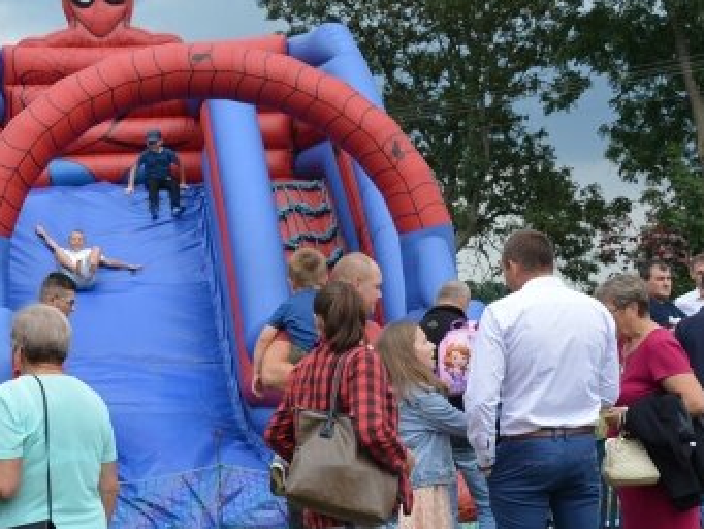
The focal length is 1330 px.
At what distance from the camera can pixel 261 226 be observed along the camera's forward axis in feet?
31.0

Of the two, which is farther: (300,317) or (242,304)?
(242,304)

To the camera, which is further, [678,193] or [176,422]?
[678,193]

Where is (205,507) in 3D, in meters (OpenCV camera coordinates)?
(-0.84, 1.39, 7.52)

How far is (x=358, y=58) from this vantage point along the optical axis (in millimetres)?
11283

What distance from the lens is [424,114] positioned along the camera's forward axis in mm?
30000

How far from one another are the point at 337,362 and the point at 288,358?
2.76 feet

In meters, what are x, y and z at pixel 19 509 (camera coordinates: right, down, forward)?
(-0.93, 0.68, 3.63)

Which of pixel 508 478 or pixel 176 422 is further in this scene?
pixel 176 422

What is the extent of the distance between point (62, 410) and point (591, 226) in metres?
26.6

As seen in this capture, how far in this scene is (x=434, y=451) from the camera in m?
5.21

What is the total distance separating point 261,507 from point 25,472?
398 centimetres

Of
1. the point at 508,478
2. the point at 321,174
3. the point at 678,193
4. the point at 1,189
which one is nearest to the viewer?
the point at 508,478

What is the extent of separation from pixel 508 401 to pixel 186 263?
20.8 ft

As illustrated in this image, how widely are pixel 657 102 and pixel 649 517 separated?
75.5 feet

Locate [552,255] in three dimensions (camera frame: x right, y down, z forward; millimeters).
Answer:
(712, -32, 4826)

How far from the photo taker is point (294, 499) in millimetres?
3977

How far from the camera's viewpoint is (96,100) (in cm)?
883

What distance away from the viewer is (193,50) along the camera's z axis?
9.05 meters

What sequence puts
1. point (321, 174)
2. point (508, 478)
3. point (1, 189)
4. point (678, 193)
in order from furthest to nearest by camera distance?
point (678, 193) → point (321, 174) → point (1, 189) → point (508, 478)

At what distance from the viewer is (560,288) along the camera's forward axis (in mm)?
4726

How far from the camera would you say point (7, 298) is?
8.50m

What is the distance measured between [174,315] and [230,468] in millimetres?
2436
